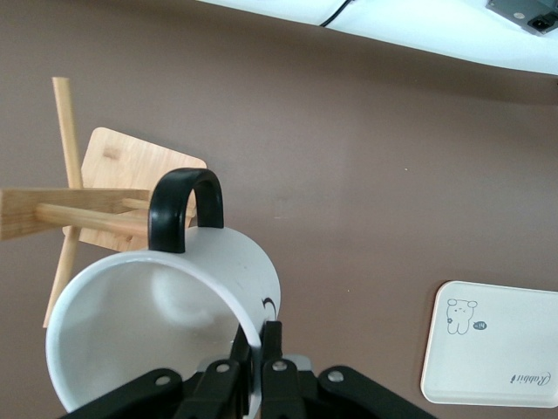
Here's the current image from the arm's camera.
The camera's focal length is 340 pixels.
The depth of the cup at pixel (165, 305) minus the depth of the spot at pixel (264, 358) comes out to 81 mm.
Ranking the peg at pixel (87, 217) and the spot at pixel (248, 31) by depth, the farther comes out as the spot at pixel (248, 31).
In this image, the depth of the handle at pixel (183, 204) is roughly 144 mm.
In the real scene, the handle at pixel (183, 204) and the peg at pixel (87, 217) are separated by 78 mm, point to point.
